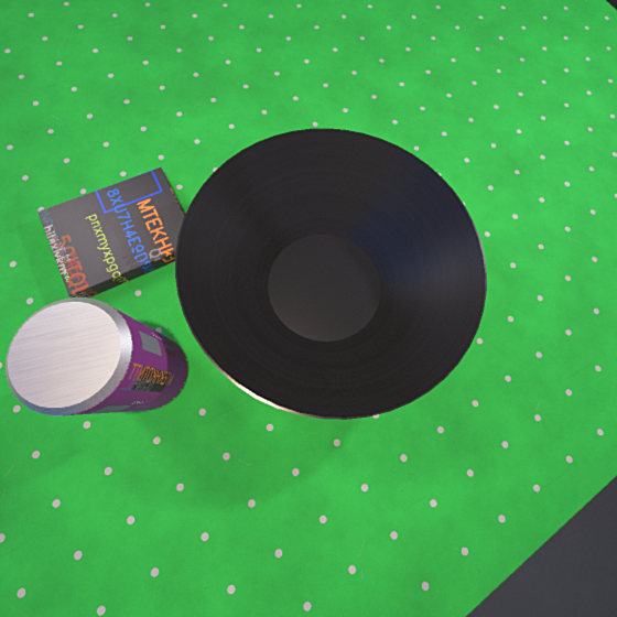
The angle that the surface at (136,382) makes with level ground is 90°.
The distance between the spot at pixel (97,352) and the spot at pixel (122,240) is 17 cm.
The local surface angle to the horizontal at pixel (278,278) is 0°.
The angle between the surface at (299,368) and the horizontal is 46°.
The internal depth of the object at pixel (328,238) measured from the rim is 7 cm.
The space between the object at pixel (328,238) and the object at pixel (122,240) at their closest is 4 cm.
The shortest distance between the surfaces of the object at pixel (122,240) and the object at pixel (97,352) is 6 cm.
